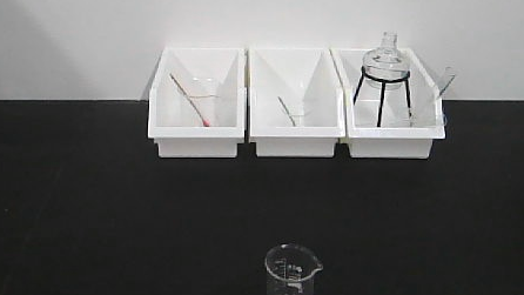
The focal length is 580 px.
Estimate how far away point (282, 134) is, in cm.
93.1
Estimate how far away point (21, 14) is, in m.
1.086
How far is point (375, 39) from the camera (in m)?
1.098
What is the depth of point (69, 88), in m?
1.138
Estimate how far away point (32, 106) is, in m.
1.139
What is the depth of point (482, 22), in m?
1.100
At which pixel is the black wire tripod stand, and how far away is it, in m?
(403, 79), 1.050 m
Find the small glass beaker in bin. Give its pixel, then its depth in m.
(200, 88), 1.117 m
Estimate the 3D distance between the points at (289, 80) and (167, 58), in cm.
23.9
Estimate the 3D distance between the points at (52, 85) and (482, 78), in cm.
85.0
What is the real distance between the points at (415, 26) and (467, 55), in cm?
12.6
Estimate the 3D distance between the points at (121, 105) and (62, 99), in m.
0.118
